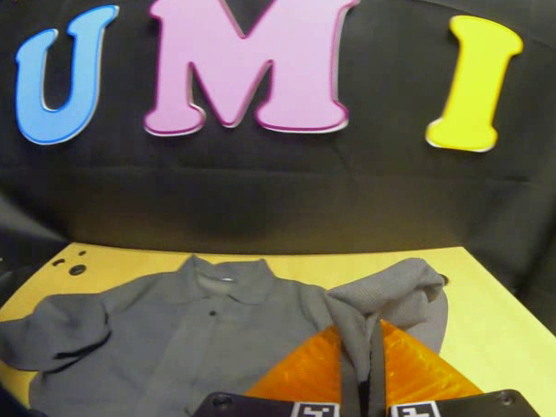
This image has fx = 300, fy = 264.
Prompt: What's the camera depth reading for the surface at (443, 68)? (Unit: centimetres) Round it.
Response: About 42 cm.

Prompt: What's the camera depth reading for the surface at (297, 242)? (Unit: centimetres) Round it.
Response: About 65 cm.

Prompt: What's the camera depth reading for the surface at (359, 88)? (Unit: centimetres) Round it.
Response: About 46 cm.

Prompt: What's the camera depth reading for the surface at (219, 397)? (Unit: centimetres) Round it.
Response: About 7 cm.

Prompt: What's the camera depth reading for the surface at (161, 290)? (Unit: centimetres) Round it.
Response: About 56 cm.

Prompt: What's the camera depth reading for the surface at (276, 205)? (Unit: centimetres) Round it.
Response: About 60 cm.

